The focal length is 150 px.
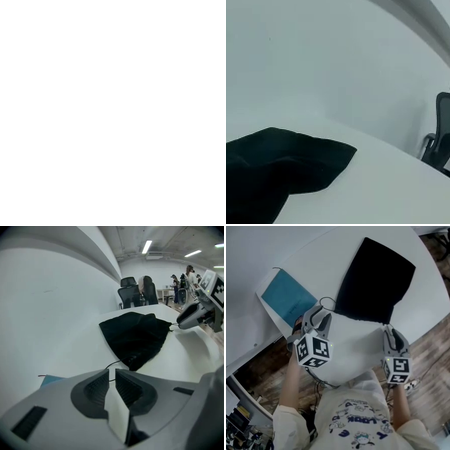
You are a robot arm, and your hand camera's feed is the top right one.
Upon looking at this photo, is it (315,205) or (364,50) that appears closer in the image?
(315,205)

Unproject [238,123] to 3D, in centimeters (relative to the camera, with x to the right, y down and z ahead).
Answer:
(-31.5, 1.9, 43.8)

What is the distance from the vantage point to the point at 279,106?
53.7 cm

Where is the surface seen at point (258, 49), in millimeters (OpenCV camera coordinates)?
(-224, -211, 459)

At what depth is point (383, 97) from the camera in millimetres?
930

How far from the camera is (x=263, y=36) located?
46.5cm

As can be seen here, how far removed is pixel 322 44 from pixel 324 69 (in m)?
0.089

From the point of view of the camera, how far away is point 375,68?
0.839m

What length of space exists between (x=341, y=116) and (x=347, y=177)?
1.619 ft

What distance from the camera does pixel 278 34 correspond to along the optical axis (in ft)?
1.631

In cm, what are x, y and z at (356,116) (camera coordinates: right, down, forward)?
(9.0, 2.1, 81.3)

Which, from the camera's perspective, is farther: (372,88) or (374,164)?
(372,88)

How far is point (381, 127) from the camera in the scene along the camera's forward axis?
3.244 ft

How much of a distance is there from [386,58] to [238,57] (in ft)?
2.335

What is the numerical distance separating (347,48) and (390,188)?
0.582 metres

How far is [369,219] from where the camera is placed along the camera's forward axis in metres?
0.179

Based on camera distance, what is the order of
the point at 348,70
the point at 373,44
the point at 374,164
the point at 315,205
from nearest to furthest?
the point at 315,205 → the point at 374,164 → the point at 348,70 → the point at 373,44

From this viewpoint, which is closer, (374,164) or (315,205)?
(315,205)

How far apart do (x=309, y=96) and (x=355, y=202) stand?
0.468m

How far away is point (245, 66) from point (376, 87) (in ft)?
2.076

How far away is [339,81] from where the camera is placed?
0.697 meters

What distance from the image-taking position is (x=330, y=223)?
15.6 cm

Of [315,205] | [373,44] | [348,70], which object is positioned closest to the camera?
[315,205]
